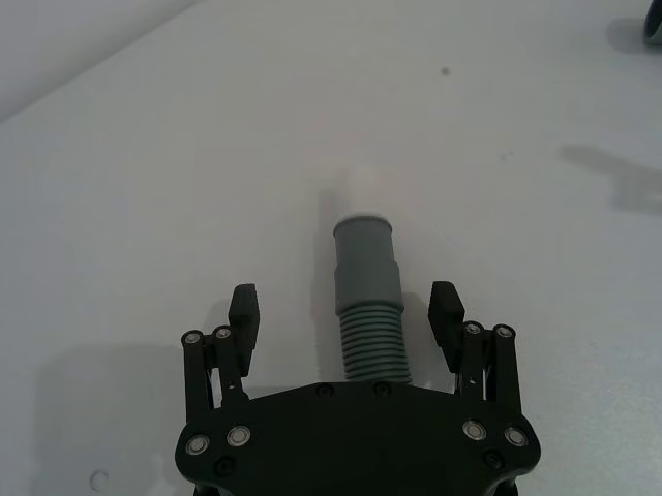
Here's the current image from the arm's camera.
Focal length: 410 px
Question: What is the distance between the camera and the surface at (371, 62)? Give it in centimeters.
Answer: 25.1 centimeters, roughly.

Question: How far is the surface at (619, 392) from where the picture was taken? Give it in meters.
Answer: About 0.162 meters.

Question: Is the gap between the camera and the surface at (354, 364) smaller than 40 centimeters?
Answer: yes

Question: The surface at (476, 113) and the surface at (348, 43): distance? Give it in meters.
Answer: ~0.093 meters

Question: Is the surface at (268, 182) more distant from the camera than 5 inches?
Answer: yes

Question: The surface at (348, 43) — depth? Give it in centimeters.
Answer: Its depth is about 25.7 centimeters.

